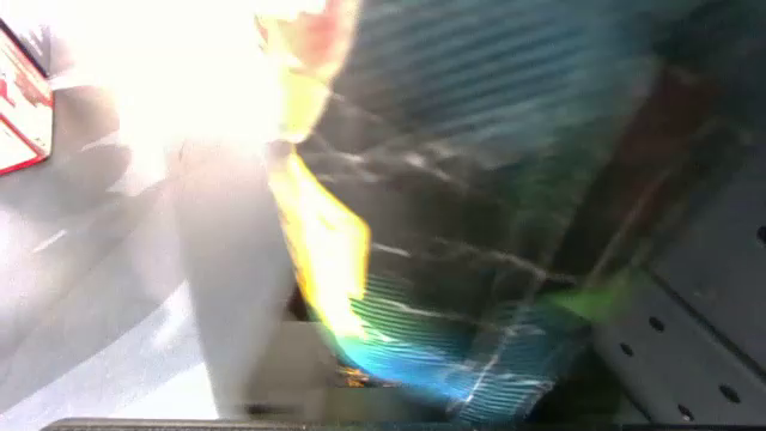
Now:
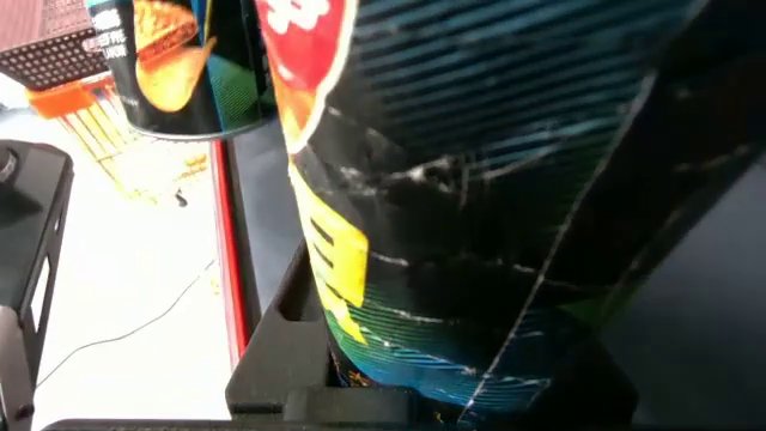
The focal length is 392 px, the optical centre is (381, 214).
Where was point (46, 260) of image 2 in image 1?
out of view
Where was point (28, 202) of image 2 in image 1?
out of view
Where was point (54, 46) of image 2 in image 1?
out of view
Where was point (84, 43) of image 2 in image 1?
out of view
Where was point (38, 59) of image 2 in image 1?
out of view
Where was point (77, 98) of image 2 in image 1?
out of view
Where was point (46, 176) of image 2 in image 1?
out of view
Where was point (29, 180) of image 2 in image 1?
out of view
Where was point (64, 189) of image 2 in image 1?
out of view
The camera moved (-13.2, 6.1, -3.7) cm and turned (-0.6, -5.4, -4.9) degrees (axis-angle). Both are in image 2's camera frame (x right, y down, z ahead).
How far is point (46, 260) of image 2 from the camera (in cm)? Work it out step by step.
Same point in image 1: out of view, so can't triangulate
Depth: about 35.9 cm
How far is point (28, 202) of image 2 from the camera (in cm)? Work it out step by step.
Same point in image 1: out of view, so can't triangulate
Depth: about 38.0 cm
